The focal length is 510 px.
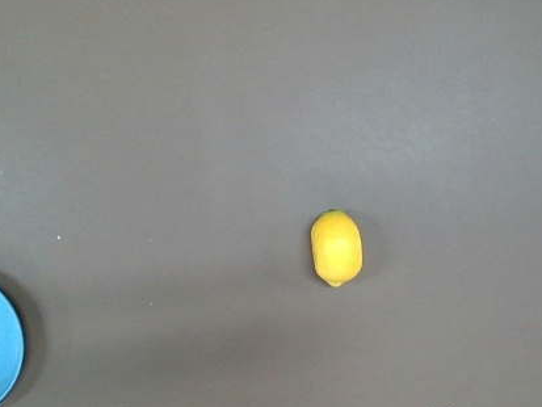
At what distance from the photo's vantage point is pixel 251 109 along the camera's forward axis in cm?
64.1

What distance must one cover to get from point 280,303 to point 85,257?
255 mm

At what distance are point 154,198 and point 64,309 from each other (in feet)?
0.610

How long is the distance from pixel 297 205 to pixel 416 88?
0.675ft

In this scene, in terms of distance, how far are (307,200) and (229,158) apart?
0.111 m

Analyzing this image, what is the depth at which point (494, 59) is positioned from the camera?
0.611m

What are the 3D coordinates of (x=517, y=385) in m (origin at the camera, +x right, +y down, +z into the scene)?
(0.318, 0.234, 0.616)

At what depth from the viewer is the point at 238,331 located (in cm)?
64.9

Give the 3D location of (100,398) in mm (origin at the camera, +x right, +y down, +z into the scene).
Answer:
(-223, 256, 668)

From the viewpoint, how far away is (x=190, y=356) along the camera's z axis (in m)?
0.656

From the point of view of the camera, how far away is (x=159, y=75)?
2.135 ft

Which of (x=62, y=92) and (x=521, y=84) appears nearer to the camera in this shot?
(x=521, y=84)

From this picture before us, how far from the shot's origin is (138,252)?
0.659m

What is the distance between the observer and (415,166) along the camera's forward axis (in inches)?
24.54

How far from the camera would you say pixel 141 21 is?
0.651 meters

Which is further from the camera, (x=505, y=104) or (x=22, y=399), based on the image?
(x=22, y=399)

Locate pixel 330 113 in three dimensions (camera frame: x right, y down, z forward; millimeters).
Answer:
(74, -110, 632)

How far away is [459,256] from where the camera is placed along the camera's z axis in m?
0.620

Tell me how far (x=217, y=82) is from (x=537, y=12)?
40.0cm

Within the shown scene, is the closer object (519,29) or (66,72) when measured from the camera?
(519,29)

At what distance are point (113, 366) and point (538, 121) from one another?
0.624 metres
